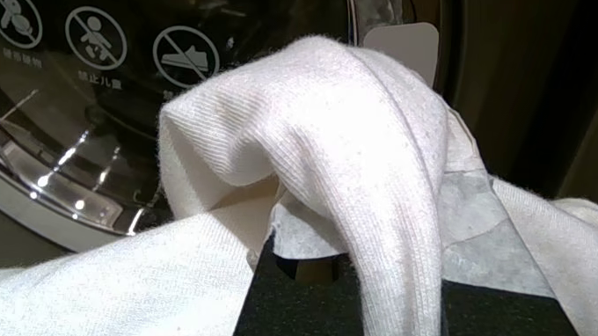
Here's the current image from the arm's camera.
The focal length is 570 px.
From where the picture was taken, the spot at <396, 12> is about 14.3 inches away.
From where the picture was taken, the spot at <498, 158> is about 17.2 inches away.
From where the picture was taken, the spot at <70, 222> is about 22.5 inches away.
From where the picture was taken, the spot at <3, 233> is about 25.0 inches away.
